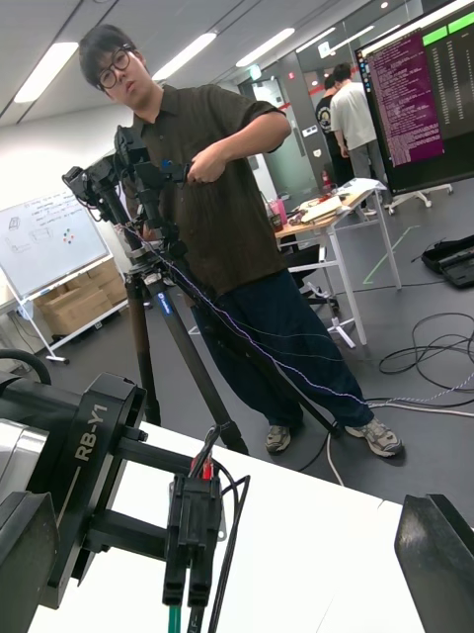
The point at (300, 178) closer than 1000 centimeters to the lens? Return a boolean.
True
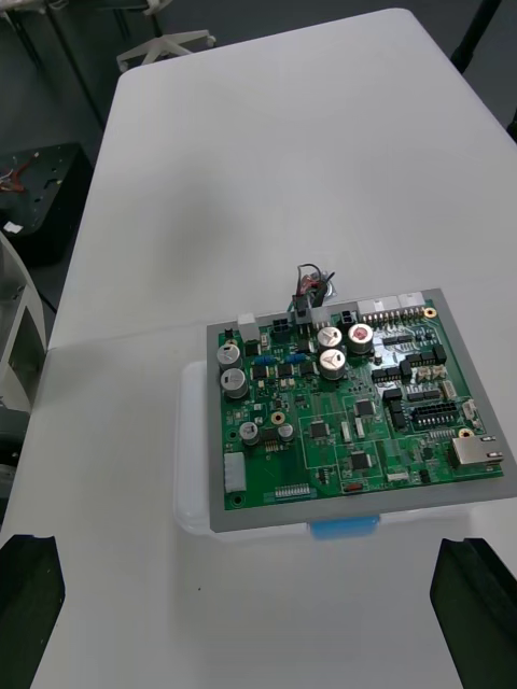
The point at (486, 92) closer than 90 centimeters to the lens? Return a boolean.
False
